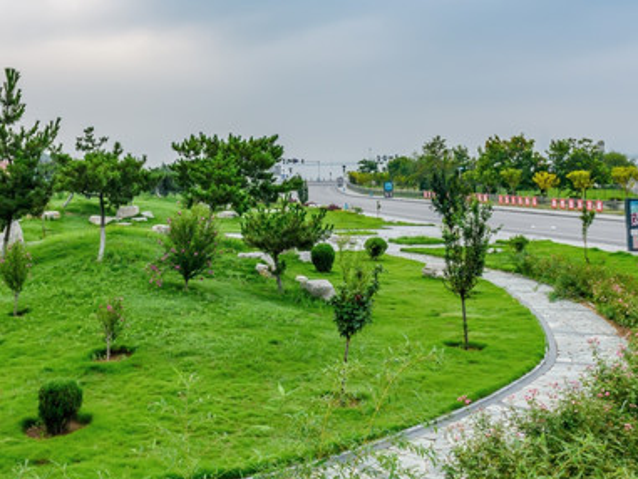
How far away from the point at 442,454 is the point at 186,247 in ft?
33.3

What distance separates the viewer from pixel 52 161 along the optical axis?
77.1 feet

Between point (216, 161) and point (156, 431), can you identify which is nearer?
point (156, 431)

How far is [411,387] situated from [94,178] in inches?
480

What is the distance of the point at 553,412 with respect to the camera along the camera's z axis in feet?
25.2

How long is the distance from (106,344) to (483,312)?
9738 millimetres

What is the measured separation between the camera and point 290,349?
502 inches

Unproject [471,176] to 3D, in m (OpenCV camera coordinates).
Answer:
(16.17, -6.72, 71.19)

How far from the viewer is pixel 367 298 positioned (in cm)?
1146

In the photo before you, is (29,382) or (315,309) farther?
(315,309)

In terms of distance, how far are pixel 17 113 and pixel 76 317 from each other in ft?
29.9

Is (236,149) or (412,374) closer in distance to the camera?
(412,374)

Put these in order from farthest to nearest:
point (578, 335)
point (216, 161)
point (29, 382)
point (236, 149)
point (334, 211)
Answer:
point (334, 211)
point (236, 149)
point (216, 161)
point (578, 335)
point (29, 382)

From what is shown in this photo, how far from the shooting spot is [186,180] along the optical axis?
30.8 meters

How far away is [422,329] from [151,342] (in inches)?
248

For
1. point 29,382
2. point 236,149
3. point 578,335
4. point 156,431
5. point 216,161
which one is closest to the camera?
point 156,431

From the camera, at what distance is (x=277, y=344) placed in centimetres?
1313

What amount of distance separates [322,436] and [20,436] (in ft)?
18.4

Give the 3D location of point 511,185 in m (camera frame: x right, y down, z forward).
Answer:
(19.54, -5.56, 68.37)

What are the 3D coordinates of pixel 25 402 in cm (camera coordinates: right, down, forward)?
(-461, 257, 970)

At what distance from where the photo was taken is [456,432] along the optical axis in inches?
356

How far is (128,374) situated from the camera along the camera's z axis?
1122cm

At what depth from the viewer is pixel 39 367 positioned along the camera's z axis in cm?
1139
